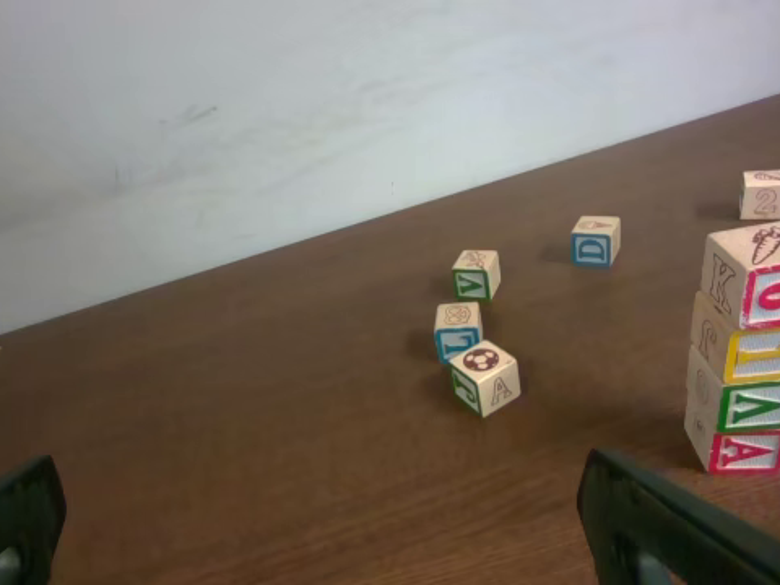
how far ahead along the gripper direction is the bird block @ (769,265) Still 10.8 cm.
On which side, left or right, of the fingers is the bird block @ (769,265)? Right for the bird block @ (769,265).
